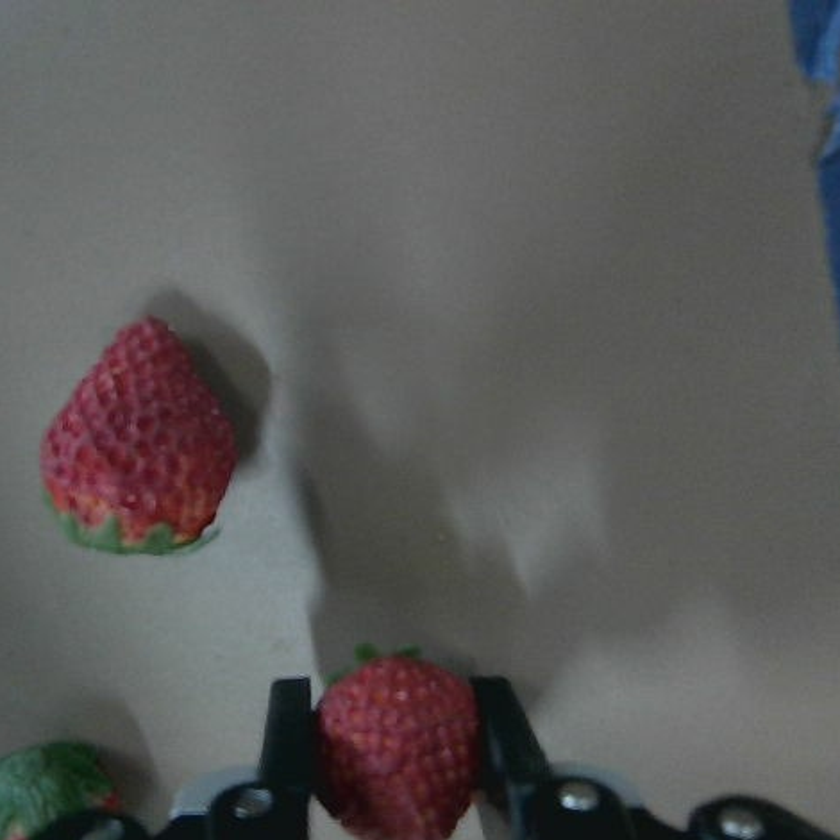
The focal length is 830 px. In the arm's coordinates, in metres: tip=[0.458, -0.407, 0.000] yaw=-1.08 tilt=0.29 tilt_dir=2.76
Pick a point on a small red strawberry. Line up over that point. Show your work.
Small red strawberry: pixel (136, 454)
Spot straight below the gripper: (391, 730)
Error right in the picture ≈ -0.035 m
Error up in the picture ≈ 0.063 m
Picture right, in the arm's axes = (cos(yaw), sin(yaw)) = (cos(-1.08), sin(-1.08)) = (0.471, -0.882)
Picture up, in the arm's axes = (-sin(yaw), cos(yaw)) = (0.882, 0.471)
Move = error right × picture right + error up × picture up = -0.035 × (0.471, -0.882) + 0.063 × (0.882, 0.471) = (0.039, 0.061) m
Target = tip + move = (0.458, -0.407) + (0.039, 0.061) = (0.497, -0.346) m
Length of the move = √(0.039² + 0.061²) = 0.072 m
Already lined up (within 0.02 m)? 0.072 ≥ 0.02, so no
